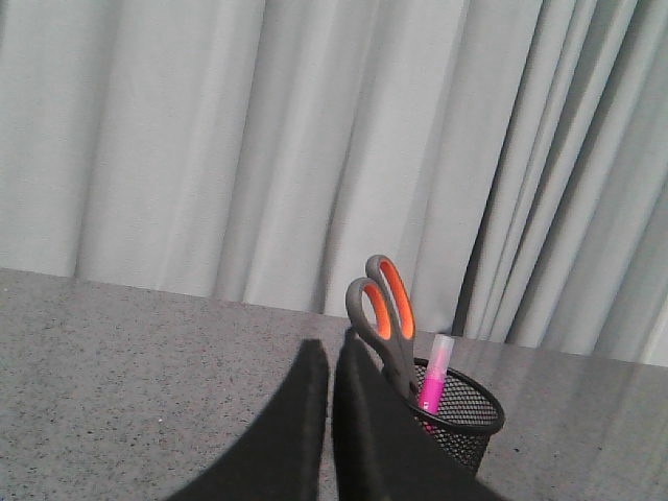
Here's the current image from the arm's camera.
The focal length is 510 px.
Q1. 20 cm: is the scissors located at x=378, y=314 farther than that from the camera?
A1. Yep

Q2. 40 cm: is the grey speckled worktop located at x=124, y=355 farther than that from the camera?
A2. Yep

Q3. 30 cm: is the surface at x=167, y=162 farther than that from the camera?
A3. Yep

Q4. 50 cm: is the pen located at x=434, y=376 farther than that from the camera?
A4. Nope

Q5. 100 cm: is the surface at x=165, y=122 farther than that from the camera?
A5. Nope

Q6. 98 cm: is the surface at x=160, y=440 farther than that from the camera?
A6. Nope

